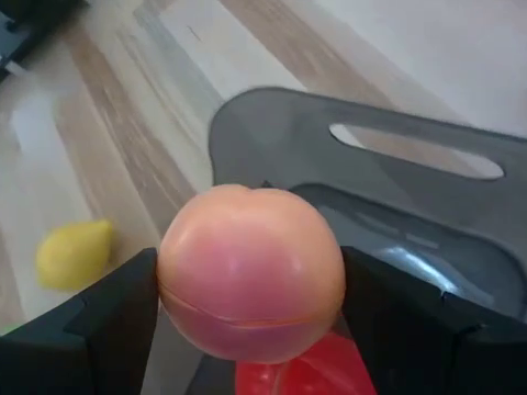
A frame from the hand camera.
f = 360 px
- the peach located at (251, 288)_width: 48 millimetres
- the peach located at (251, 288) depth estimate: 83 millimetres
